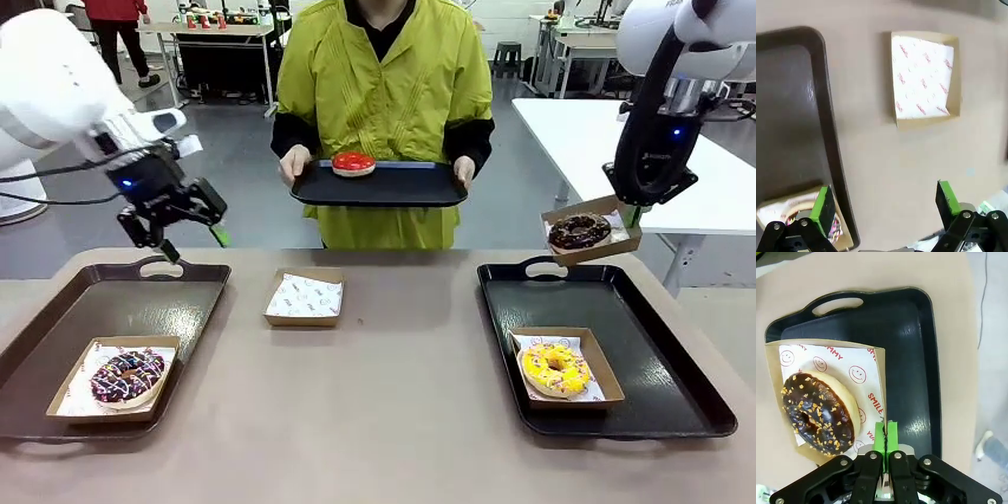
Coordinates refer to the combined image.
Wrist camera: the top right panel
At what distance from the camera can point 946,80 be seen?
0.326m

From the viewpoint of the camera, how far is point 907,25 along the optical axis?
273 mm

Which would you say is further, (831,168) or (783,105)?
(831,168)

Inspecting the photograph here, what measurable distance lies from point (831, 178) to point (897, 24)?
0.264 meters

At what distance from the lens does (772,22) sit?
0.198 metres

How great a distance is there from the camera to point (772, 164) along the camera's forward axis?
0.243m

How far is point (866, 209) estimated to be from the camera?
333 mm

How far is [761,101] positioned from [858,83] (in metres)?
0.139

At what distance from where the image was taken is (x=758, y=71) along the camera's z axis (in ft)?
0.676

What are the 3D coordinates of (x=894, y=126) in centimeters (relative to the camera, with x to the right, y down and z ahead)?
(2.1, 0.1, 31.1)

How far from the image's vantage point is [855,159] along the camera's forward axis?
0.975 ft

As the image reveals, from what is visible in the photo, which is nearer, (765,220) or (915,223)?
(765,220)

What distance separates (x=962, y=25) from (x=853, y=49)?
0.228m

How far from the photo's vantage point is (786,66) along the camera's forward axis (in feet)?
0.724

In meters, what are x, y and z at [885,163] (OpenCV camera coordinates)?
(0.006, 0.064, 0.321)

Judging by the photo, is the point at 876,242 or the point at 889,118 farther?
the point at 876,242

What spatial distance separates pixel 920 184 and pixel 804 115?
0.260 meters

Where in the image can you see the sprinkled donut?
(793, 215)
